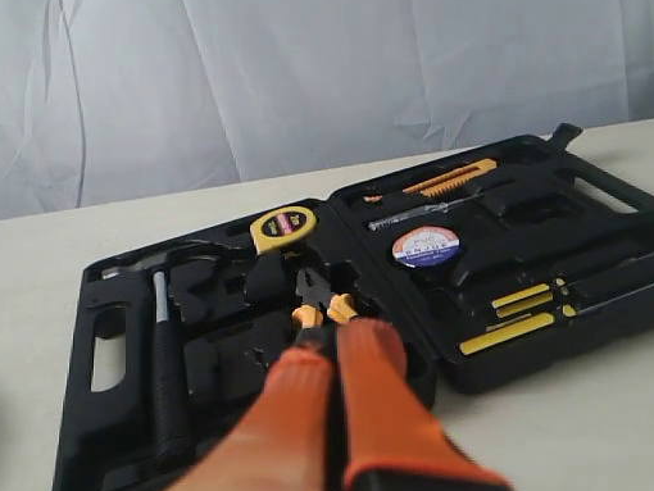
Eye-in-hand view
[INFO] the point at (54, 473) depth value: 34.8 cm
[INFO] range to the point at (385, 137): 70.3 cm
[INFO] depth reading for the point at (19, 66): 65.4 cm
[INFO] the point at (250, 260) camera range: 51.8 cm
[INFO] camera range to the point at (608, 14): 63.5 cm
